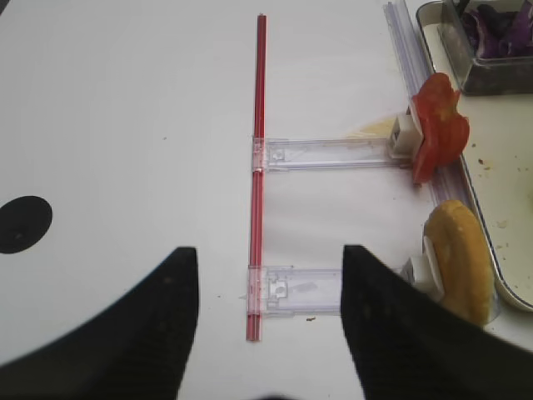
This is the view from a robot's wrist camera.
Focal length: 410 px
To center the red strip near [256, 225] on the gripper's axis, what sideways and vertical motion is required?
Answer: 0.9 centimeters to the left, 9.8 centimeters down.
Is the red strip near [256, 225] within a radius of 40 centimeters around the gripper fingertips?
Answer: Yes.
